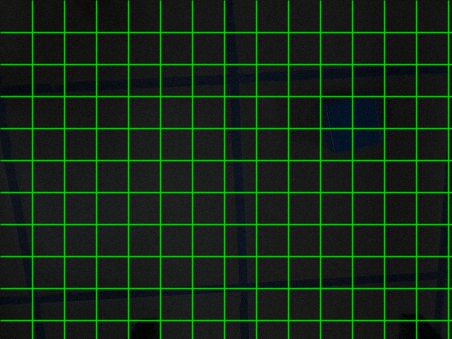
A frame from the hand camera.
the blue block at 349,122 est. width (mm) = 59
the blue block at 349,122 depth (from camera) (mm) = 380
